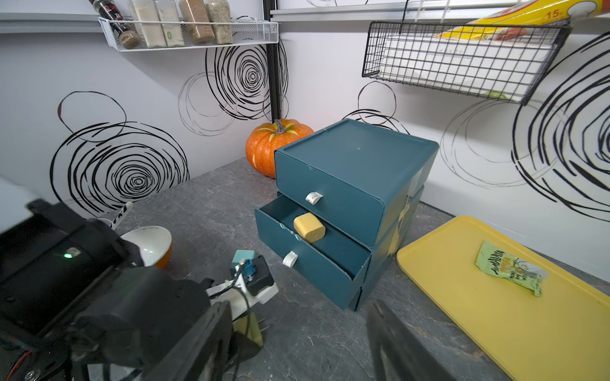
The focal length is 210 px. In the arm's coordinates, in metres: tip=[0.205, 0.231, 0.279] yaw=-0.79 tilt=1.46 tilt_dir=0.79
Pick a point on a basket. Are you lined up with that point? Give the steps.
Basket: at (463, 62)
Going straight down, the gripper lands: below the image
Error right in the image ≈ 0.251 m
Error up in the image ≈ 0.321 m
Image right, in the arm's axes = (cos(yaw), sin(yaw)) = (cos(-0.79), sin(-0.79)) = (0.704, -0.710)
Image up, in the arm's axes = (-sin(yaw), cos(yaw)) = (0.710, 0.704)
Move = error right × image right + error up × image up = 0.251 × (0.704, -0.710) + 0.321 × (0.710, 0.704) = (0.405, 0.048) m
Goal = tip + move = (0.205, 0.231) + (0.405, 0.048) = (0.610, 0.279) m
Length of the move = √(0.405² + 0.048²) = 0.408 m
Lined up (within 0.02 m)? 0.408 ≥ 0.02, so no
